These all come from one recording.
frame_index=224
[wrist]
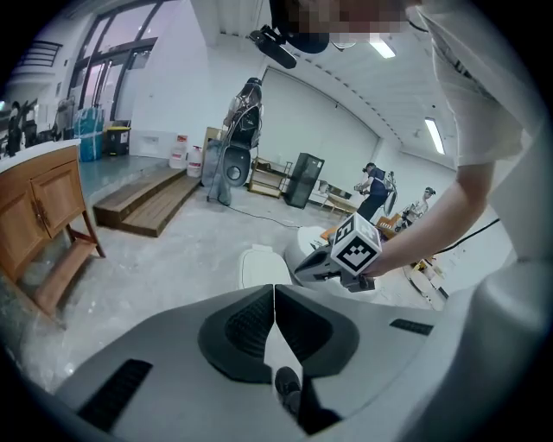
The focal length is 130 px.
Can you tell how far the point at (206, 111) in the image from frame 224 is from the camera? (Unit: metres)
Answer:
1.80 metres
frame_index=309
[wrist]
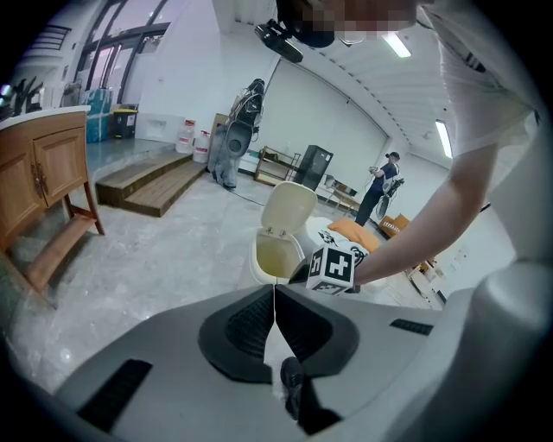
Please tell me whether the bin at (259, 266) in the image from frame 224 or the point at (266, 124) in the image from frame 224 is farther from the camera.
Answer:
the point at (266, 124) in the image from frame 224
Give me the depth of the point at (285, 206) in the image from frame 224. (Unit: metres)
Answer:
2.57 metres
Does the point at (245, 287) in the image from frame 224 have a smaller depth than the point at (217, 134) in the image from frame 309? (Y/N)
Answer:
Y
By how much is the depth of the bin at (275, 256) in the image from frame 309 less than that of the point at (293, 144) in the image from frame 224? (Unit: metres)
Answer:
2.00 metres
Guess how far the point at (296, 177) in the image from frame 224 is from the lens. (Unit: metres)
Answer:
2.56 metres
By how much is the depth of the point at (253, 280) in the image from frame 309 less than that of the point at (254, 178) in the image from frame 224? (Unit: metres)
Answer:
2.29 metres
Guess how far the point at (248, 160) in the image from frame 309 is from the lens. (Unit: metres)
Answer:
2.53 metres
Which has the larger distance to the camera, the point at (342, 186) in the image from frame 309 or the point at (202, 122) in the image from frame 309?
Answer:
the point at (342, 186) in the image from frame 309
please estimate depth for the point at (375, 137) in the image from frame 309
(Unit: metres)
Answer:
2.76 metres
